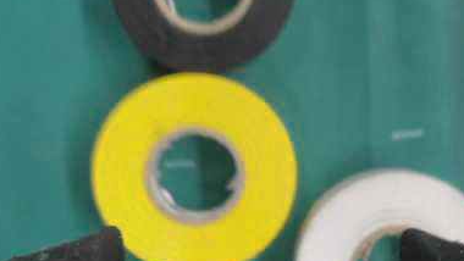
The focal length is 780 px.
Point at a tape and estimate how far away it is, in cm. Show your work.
Pixel: (180, 240)
Edge pixels: (92, 173), (296, 173)
Size in pixels = 296 - 92 = 204 px
Physical size ≈ 7.6 cm
Distance = focal length * physical size / size in pixels = 780 * 7.6 / 204 = 29.1 cm
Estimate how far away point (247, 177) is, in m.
0.293
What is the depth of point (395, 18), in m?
0.306
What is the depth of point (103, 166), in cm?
29.0
